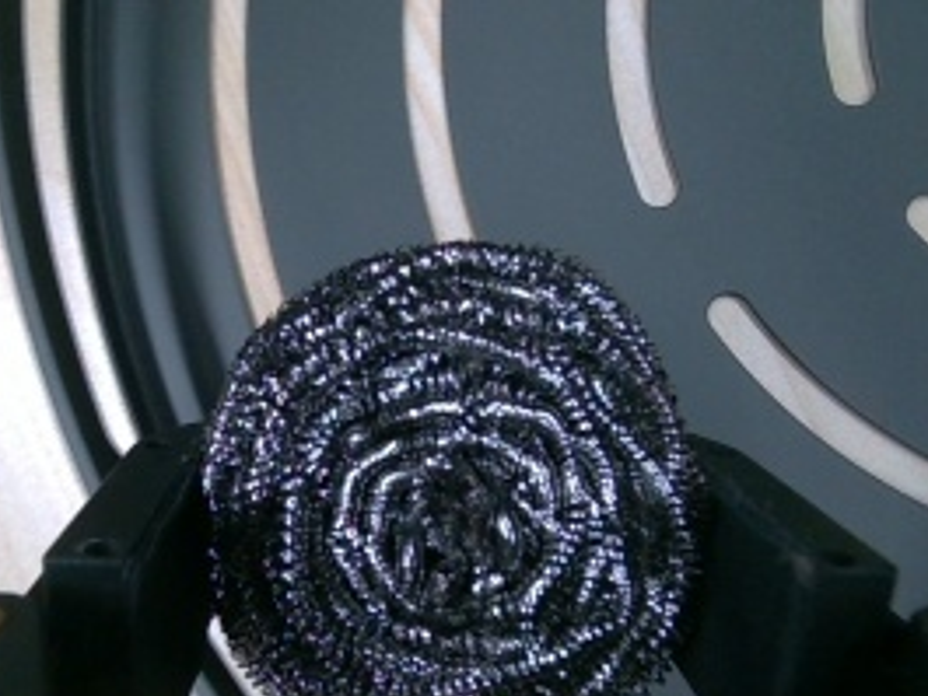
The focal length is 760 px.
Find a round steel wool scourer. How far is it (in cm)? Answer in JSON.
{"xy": [453, 487], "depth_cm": 6.5}
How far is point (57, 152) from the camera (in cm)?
16.2
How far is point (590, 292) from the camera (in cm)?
6.8
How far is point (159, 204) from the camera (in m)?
0.157
